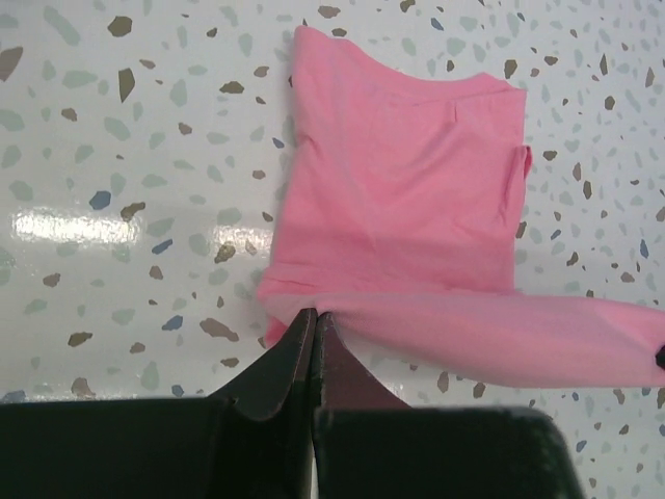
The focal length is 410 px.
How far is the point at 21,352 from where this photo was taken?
0.27 metres

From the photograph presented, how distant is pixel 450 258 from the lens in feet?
1.24

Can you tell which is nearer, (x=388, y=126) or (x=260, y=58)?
(x=260, y=58)

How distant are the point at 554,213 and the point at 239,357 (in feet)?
1.13

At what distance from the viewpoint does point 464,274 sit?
380 mm

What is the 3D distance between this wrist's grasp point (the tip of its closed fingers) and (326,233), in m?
0.19

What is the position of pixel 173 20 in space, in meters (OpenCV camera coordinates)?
(-0.132, -0.184, 0.318)

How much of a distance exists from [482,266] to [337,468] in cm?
38.3

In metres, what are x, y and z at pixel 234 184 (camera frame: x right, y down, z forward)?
(-0.084, -0.054, 0.322)

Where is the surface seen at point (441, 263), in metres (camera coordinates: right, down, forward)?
(0.094, 0.010, 0.374)

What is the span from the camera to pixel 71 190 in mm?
286

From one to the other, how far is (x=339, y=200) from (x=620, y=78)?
0.39m

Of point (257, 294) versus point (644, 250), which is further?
point (644, 250)

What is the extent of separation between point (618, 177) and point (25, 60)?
569 mm

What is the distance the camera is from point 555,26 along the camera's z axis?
44.5 centimetres

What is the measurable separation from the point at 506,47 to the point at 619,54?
166 mm

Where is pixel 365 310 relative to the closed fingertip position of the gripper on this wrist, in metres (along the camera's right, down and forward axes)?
(0.019, -0.002, 0.014)

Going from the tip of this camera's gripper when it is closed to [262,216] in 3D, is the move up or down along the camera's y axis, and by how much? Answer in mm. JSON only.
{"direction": "up", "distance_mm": 53}

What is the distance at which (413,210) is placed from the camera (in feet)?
1.21

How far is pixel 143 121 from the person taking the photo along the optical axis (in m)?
0.30

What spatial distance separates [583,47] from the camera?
0.46 metres

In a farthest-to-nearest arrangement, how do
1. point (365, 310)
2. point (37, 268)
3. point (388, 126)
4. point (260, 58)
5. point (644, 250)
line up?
point (644, 250)
point (388, 126)
point (260, 58)
point (37, 268)
point (365, 310)

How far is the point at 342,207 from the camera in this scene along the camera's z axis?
34.5 cm

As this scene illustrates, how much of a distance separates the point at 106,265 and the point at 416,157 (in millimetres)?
272

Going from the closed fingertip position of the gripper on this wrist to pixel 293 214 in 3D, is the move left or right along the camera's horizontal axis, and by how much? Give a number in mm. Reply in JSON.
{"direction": "left", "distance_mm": 29}

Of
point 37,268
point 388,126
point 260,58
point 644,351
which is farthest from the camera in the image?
point 388,126

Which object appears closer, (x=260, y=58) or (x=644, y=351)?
(x=644, y=351)
